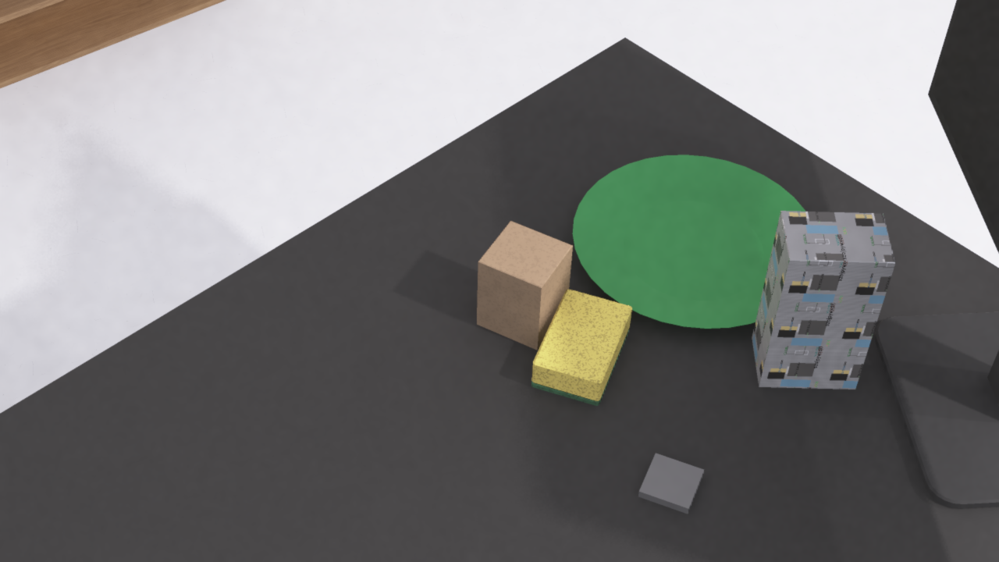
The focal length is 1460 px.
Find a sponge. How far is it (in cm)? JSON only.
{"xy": [581, 347], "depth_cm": 134.5}
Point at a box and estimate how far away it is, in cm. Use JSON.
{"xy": [522, 283], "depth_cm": 133.4}
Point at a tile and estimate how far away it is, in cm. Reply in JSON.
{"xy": [671, 483], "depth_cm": 127.6}
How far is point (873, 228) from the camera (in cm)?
127.0
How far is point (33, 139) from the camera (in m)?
2.844
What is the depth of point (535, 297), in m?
1.338
